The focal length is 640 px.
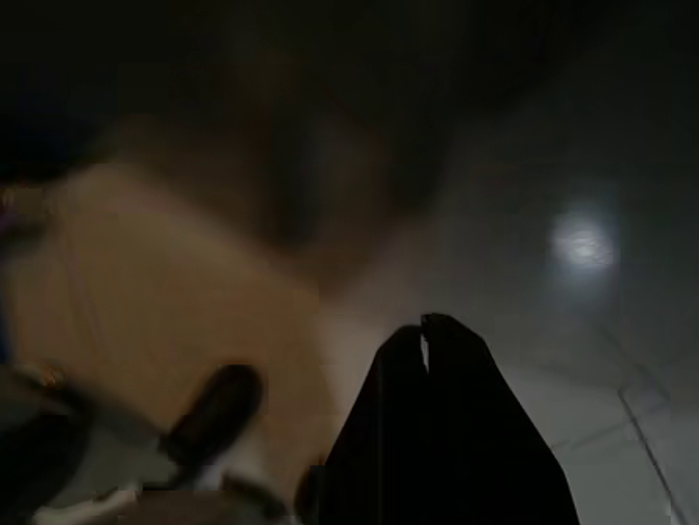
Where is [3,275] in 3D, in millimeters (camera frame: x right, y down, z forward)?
(-494, 18, 920)

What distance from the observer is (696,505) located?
65.4 cm

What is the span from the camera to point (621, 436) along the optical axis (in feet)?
2.194

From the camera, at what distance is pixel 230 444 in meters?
0.760

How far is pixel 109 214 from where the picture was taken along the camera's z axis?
35.66 inches

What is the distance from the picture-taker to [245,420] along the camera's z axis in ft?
2.533

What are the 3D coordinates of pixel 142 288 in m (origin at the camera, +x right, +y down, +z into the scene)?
(-0.281, 0.034, 0.869)

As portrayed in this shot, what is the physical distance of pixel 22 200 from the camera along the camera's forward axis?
902mm

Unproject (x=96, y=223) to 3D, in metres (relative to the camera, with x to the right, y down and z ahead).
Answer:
(-0.359, -0.055, 0.908)

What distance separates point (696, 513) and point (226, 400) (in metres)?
0.526

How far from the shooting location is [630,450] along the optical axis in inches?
26.30

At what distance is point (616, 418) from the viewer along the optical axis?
667 mm

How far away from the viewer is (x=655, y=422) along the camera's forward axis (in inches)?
26.02
